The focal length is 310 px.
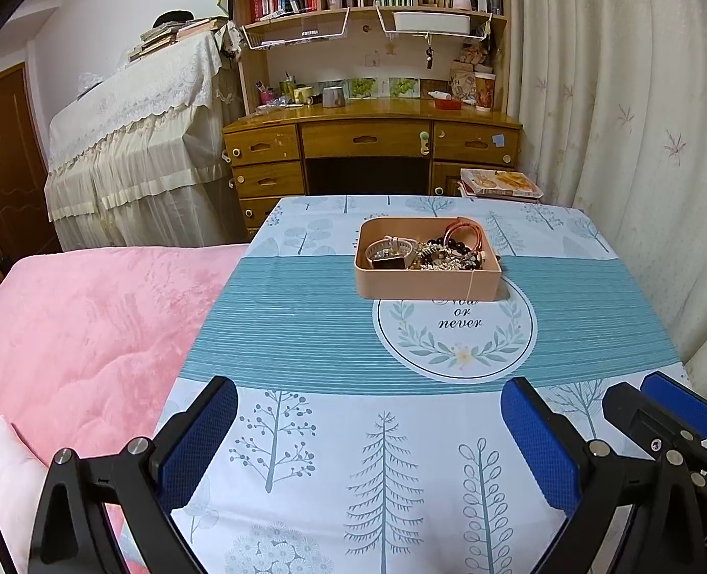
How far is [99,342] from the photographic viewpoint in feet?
1.748

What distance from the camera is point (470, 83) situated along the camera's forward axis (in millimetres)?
1153

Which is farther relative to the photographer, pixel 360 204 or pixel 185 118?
pixel 185 118

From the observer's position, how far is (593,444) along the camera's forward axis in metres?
0.060

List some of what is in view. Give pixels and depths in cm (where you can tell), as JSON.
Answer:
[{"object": "pink bed", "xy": [77, 323]}, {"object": "shallow pink box", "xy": [427, 285], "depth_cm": 37.2}, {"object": "wooden desk", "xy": [368, 144], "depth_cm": 110.1}]

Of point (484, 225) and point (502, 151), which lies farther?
point (502, 151)

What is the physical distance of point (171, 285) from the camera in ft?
2.143

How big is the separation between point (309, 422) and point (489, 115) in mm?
1259

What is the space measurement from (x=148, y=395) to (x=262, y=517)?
1.206ft

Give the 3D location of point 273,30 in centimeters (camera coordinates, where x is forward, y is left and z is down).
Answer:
(115.5, 42.1, -129.8)

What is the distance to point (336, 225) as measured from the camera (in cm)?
54.3

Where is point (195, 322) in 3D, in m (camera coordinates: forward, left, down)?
(0.562, 0.313, 0.069)

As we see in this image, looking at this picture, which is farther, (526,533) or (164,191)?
(164,191)

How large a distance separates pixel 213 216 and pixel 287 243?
39.13 inches

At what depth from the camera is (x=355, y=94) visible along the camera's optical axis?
56.00 inches

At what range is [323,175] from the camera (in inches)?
54.22

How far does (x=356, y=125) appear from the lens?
1.058 meters

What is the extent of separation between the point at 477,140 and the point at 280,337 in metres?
1.043
